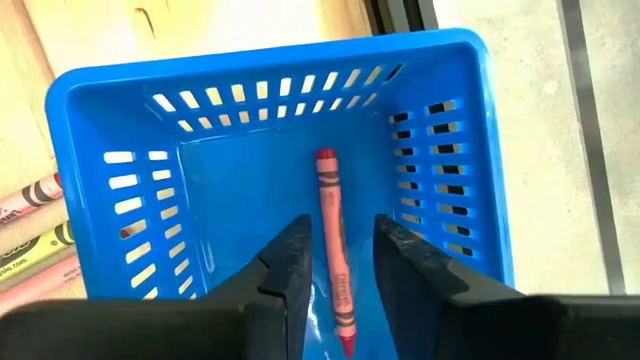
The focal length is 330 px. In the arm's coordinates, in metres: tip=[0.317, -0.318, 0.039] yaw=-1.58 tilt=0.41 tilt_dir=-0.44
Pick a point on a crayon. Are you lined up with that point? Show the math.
Crayon: at (43, 191)
Spot straight below the gripper: (338, 227)
Error right in the picture ≈ -0.109 m
Error up in the picture ≈ 0.015 m
Picture right, in the arm's axes = (cos(yaw), sin(yaw)) = (cos(-1.58), sin(-1.58)) = (-0.009, -1.000)
Picture up, in the arm's axes = (-sin(yaw), cos(yaw)) = (1.000, -0.009)
Move = error right × picture right + error up × picture up = -0.109 × (-0.009, -1.000) + 0.015 × (1.000, -0.009) = (0.016, 0.109) m
Target = tip + move = (0.317, -0.318) + (0.016, 0.109) = (0.333, -0.209) m
Distance to move = √(0.016² + 0.109²) = 0.110 m
Lined up (within 0.02 m)? 0.110 ≥ 0.02, so no
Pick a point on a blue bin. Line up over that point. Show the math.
Blue bin: at (190, 134)
Spot straight below the gripper: (338, 227)
Error right in the picture ≈ -0.057 m
Error up in the picture ≈ 0.036 m
Picture right, in the arm's axes = (cos(yaw), sin(yaw)) = (cos(-1.58), sin(-1.58)) = (-0.009, -1.000)
Picture up, in the arm's axes = (-sin(yaw), cos(yaw)) = (1.000, -0.009)
Move = error right × picture right + error up × picture up = -0.057 × (-0.009, -1.000) + 0.036 × (1.000, -0.009) = (0.037, 0.057) m
Target = tip + move = (0.317, -0.318) + (0.037, 0.057) = (0.354, -0.261) m
Distance to move = √(0.037² + 0.057²) = 0.068 m
Lined up to begin with (within 0.02 m)? 0.068 ≥ 0.02, so no
